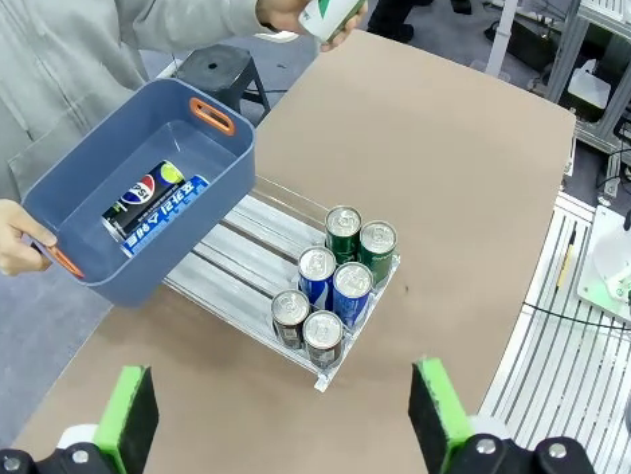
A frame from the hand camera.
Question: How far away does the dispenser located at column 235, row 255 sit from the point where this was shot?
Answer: Around 0.802 metres.

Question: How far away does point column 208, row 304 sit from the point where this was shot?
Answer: Around 0.759 metres.

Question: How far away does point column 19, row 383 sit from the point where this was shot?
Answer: Around 1.544 metres.

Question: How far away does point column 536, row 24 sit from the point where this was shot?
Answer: Around 2.546 metres.

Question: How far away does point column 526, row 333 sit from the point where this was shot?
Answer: Around 0.870 metres.

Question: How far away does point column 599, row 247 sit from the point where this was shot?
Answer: Around 0.907 metres.

